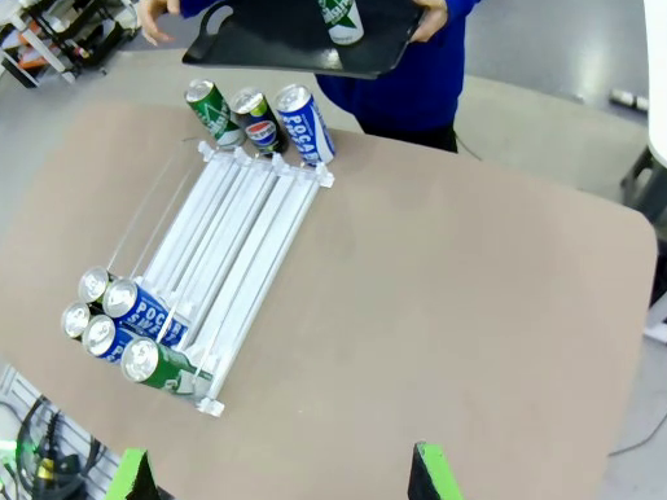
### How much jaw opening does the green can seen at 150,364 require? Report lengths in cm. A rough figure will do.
about 5 centimeters

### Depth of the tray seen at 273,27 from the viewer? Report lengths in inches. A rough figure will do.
about 28 inches

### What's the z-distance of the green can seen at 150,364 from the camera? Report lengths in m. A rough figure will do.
about 0.50 meters

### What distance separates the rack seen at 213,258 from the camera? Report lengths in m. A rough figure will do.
about 0.69 meters

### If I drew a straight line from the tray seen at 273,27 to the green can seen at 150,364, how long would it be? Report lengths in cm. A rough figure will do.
about 59 centimeters

